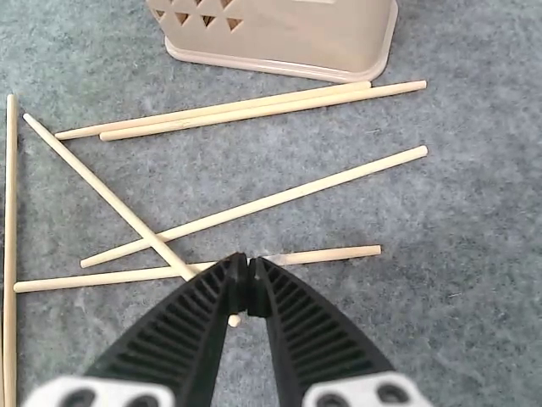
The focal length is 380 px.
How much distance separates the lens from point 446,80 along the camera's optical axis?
0.22 metres

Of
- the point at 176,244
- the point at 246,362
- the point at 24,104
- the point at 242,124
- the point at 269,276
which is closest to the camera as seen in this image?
the point at 269,276

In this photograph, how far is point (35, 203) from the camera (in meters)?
0.23

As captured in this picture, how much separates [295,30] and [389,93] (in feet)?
0.21

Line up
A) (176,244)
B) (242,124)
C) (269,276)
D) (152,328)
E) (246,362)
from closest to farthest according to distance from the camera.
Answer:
(152,328) < (269,276) < (246,362) < (176,244) < (242,124)

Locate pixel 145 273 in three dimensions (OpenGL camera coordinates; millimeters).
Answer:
(-70, -36, -201)

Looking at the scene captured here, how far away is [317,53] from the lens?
0.22 metres

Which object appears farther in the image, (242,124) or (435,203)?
(242,124)

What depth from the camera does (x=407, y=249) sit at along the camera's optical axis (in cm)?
19.0

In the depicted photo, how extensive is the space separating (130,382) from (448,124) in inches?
7.82

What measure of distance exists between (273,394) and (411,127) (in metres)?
0.15

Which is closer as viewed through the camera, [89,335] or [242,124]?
[89,335]

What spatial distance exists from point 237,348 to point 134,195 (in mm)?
105

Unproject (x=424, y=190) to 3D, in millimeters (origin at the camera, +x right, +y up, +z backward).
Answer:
(76, 7, -199)

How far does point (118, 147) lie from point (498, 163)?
8.47 inches

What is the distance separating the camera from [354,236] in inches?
7.71

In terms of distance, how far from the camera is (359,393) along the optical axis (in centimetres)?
7.3

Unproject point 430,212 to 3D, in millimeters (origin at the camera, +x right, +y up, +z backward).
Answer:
(77, -4, -195)

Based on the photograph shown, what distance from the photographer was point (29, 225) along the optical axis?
22.4 centimetres

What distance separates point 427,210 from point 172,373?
0.505 ft

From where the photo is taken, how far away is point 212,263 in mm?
199

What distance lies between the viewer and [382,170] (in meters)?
0.21

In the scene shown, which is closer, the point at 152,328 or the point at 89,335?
the point at 152,328
